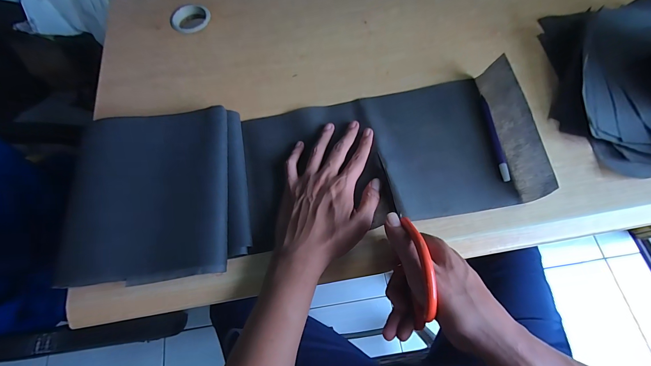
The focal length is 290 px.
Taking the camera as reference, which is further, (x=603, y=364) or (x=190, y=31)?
(x=603, y=364)

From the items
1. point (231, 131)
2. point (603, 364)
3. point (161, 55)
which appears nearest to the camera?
point (231, 131)

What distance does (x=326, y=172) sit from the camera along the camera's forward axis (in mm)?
364

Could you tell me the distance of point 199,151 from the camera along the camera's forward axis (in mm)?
381

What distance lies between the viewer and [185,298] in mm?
358

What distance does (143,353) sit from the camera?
1.271 m

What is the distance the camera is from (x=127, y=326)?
0.815 m

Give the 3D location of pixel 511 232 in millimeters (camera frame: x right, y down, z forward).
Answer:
(235, 62, 365)

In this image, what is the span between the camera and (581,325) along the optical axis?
111.9 centimetres

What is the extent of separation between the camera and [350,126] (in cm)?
41.0

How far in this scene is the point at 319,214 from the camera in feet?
1.092

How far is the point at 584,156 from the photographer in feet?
1.311

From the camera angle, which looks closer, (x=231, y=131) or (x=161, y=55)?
(x=231, y=131)

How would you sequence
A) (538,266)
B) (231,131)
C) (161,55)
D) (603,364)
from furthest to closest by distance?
(603,364)
(538,266)
(161,55)
(231,131)

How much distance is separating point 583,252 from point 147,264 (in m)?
1.442

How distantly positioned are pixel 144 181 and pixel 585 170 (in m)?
0.579

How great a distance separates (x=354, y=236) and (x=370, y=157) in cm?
11.9

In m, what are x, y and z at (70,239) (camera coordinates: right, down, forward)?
(-0.294, 0.065, 0.334)

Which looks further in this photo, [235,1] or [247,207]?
[235,1]

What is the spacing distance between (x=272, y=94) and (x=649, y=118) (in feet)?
1.780

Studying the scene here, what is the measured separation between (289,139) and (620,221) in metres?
0.452

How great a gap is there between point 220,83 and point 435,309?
1.409 feet

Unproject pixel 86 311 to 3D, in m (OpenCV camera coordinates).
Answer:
(-0.291, 0.157, 0.353)
